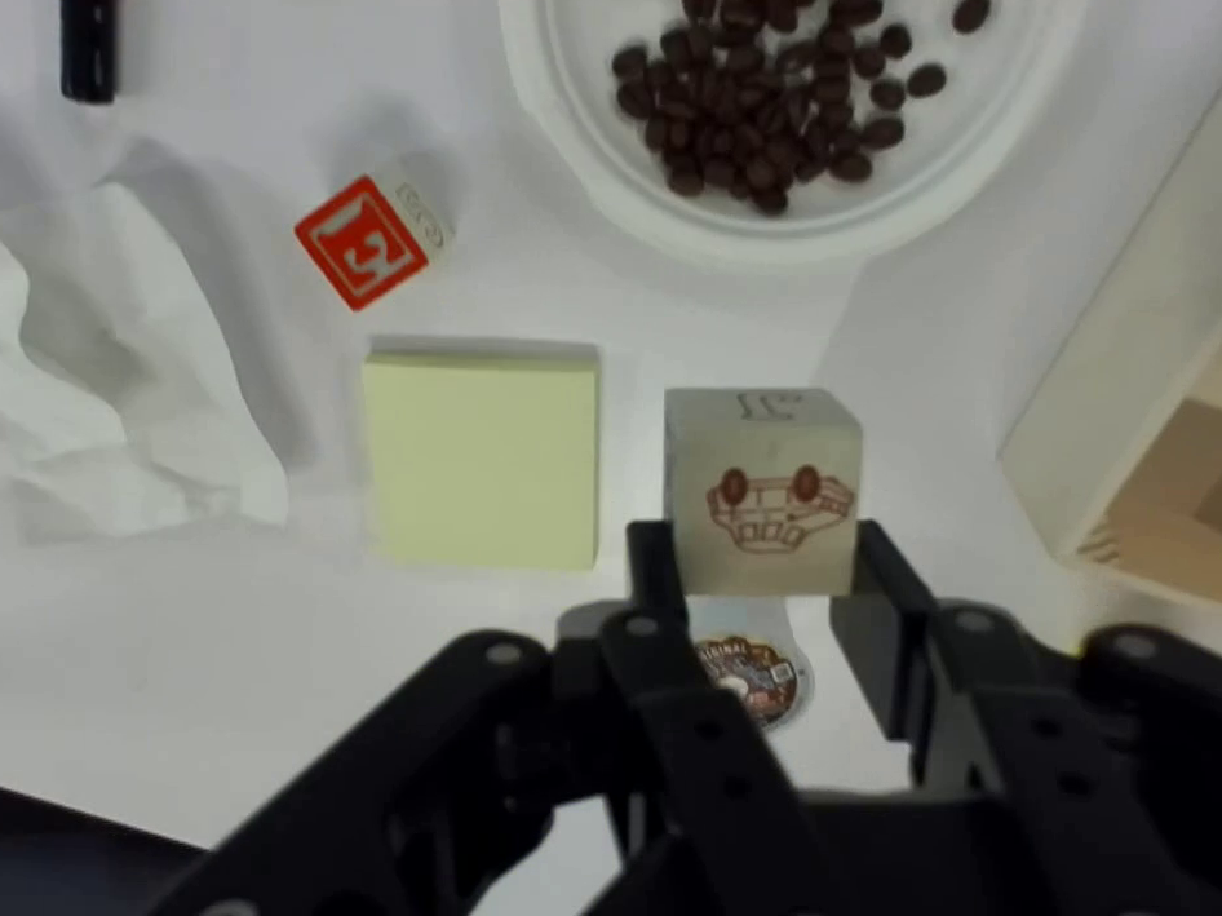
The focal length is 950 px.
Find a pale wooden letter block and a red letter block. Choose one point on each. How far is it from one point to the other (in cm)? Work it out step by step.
Pale wooden letter block: pixel (769, 509), depth ≈ 15.5 cm
Red letter block: pixel (362, 242), depth ≈ 26.6 cm
Offset in the image plane ≈ 11.6 cm
Depth offset = 26.6 - 15.5 = 11.1 cm
Total distance = √(offset in the image plane² + depth offset²) = √(11.6² + 11.1²) = 16.1 cm
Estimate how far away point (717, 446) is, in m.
0.15
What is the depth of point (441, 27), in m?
0.27
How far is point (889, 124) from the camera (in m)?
0.26
